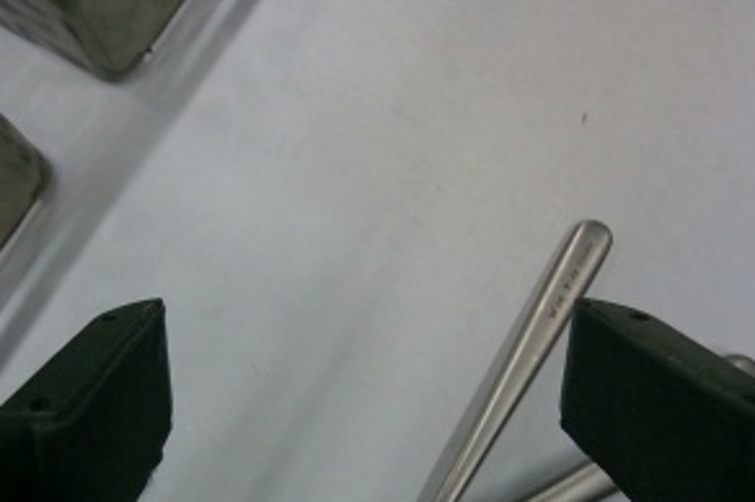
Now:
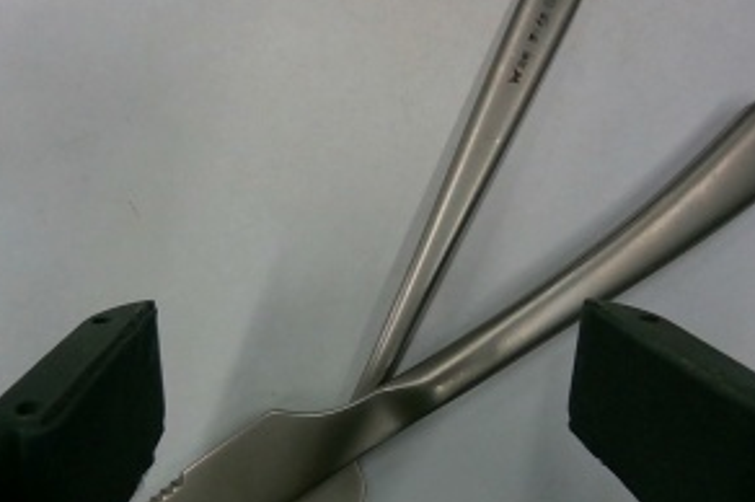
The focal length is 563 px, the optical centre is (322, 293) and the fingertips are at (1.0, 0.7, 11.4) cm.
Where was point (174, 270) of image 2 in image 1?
[280, 420]
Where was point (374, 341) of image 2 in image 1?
[431, 499]
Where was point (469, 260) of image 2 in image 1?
[509, 444]
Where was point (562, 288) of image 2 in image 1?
[574, 481]
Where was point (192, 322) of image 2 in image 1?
[286, 464]
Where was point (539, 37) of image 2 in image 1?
[571, 286]
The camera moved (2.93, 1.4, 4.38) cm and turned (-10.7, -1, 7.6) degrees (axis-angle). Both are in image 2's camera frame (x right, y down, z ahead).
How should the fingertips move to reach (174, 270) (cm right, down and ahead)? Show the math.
In image 1: (280, 420)
Lens distortion: small
With the camera's turn undone = (280, 420) rotated by (10.7, 1, -7.6) degrees = (301, 317)
Disparity in x = 301 - 174 = 127 px
Pixels from centre = 301 - 322 = -21 px
Depth = (focal length * move right - pixels from centre * move ahead) / disparity = (563 * 2.93 - (-21) * 4.38) / 127 = (1649.59 - (-91.98)) / 127 = 1741.57 / 127 = 13.7 cm
Right of the camera = (x - centre x) * depth / focal length = (174 - 322) * 13.7 / 563 = -3.6 cm
Down from the camera = (y - centre y) * depth / focal length = (270 - 293) * 13.7 / 563 = -0.6 cm
Offset = (right, down, depth) - fingertips = (-3.6, -0.6, 13.7) - (1.0, 0.7, 11.4) = (-4.6, -1.3, 2.3) cm
If I closed now, would that point be between the fingertips? no
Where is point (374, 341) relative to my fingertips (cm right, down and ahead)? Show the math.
In image 1: (431, 499)
Lens distortion: small
With the camera's turn undone = (431, 499) rotated by (10.7, 1, -7.6) degrees = (454, 371)
Disparity in x = 454 - 374 = 80 px
Pixels from centre = 454 - 322 = 132 px
Depth = (focal length * move right - pixels from centre * move ahead) / disparity = (563 * 2.93 - 132 * 4.38) / 80 = (1649.59 - 578.16) / 80 = 1071.43 / 80 = 13.4 cm
Right of the camera = (x - centre x) * depth / focal length = (374 - 322) * 13.4 / 563 = 1.2 cm
Down from the camera = (y - centre y) * depth / focal length = (341 - 293) * 13.4 / 563 = 1.1 cm
Offset = (right, down, depth) - fingertips = (1.2, 1.1, 13.4) - (1.0, 0.7, 11.4) = (0.2, 0.4, 2.0) cm
If I closed now, would that point be between the fingertips? no
